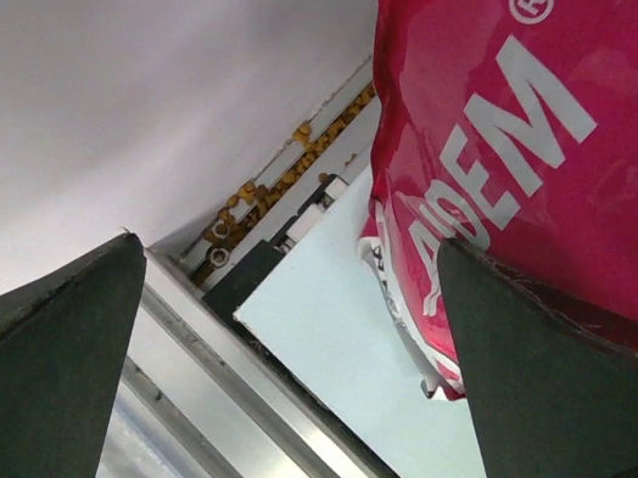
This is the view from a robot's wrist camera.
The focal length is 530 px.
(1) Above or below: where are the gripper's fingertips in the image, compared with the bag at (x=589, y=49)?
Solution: Below.
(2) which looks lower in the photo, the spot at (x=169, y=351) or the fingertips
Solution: The spot at (x=169, y=351).
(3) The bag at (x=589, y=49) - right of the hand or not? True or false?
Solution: True.
